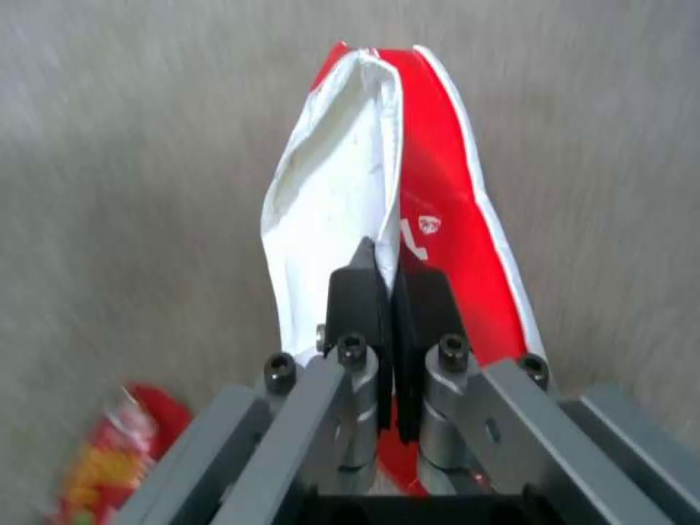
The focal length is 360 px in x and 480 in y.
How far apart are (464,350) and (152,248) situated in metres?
0.234

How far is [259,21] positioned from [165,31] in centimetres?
9.9

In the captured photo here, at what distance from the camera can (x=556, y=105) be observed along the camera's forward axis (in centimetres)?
23.4

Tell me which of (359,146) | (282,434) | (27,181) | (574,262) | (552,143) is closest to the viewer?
(282,434)

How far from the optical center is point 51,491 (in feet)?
0.632

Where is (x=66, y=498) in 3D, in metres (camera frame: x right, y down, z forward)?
(-0.144, 0.090, 0.178)

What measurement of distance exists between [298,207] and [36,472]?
0.189m

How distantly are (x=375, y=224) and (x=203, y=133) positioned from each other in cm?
19.7

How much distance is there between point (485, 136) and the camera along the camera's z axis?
0.761ft

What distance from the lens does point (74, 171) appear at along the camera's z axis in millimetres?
294

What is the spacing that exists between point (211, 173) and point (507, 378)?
0.237 metres

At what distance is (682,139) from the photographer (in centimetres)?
21.1

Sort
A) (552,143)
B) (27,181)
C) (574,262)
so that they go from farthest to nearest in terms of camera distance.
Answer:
(27,181)
(552,143)
(574,262)

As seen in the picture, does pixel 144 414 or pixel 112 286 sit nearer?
pixel 144 414

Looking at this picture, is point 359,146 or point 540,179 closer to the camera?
point 359,146

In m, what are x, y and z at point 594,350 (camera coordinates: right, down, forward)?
(0.120, 0.033, 0.173)

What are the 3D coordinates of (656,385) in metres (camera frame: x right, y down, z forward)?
(0.142, 0.043, 0.164)

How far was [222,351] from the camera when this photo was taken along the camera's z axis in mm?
210

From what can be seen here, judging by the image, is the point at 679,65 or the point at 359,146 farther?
the point at 679,65

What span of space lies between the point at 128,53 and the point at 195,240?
0.198 m

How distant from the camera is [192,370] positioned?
207 millimetres

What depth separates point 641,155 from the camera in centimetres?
21.1

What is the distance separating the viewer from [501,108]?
0.239 m
